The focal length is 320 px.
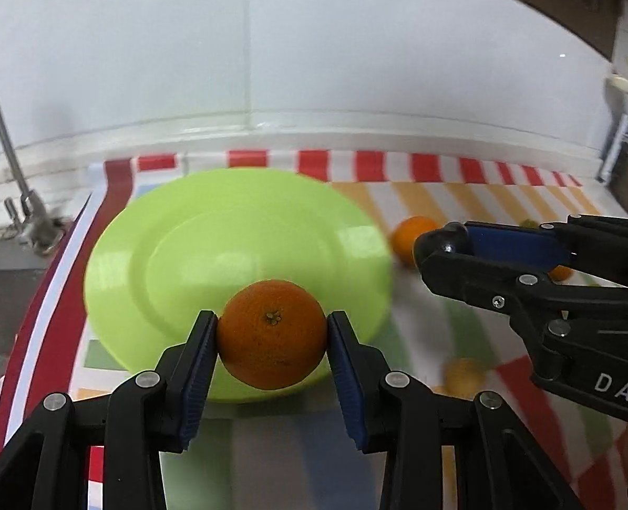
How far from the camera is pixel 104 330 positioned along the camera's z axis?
15.8 cm

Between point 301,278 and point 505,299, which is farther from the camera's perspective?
point 301,278

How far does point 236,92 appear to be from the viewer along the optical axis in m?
0.284

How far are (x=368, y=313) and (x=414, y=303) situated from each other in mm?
49

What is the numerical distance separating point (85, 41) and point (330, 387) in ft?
1.170

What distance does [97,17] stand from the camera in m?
0.186

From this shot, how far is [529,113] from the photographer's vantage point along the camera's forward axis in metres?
0.367

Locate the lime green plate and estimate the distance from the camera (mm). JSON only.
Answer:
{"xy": [234, 242], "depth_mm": 244}

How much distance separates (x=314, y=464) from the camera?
0.140 m

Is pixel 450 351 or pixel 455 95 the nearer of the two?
pixel 450 351

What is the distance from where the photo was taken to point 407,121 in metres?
0.345

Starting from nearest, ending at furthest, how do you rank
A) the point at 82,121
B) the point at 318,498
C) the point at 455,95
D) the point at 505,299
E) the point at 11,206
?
the point at 505,299 → the point at 318,498 → the point at 11,206 → the point at 82,121 → the point at 455,95

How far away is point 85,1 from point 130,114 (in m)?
0.135

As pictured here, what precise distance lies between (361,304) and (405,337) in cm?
3.9

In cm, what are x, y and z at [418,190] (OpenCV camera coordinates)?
(11.5, -6.8, 33.4)

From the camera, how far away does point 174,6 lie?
0.672 ft

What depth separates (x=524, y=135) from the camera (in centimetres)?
39.1

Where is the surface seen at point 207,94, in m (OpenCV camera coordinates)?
(-0.102, -0.158, 0.278)
